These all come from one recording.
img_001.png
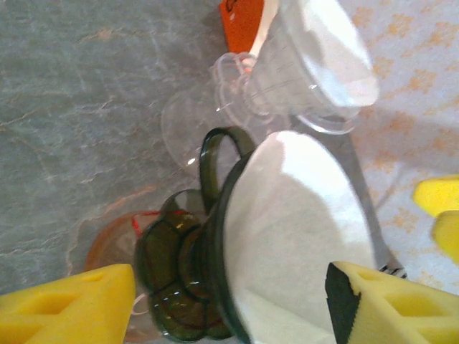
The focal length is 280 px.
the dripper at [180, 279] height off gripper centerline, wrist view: 5.8 centimetres down
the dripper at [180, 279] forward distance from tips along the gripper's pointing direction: 5.3 centimetres
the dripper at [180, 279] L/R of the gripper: Left
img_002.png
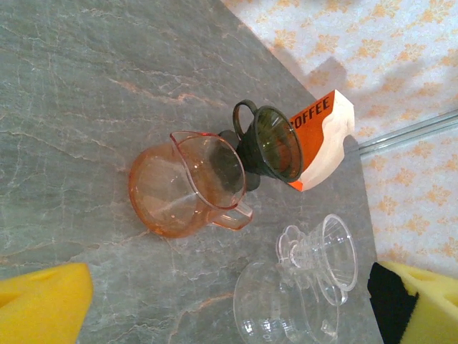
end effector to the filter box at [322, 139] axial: 37.0 centimetres
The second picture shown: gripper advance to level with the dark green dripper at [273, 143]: 31.9 centimetres
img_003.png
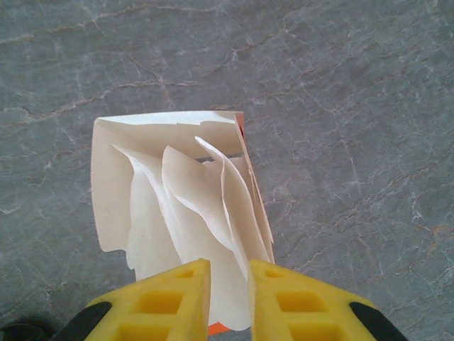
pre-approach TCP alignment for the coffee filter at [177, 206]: 2.2 centimetres left, 0.9 centimetres up
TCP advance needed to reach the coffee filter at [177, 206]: 2.6 centimetres
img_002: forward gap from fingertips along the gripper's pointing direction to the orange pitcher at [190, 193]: 15.4 centimetres
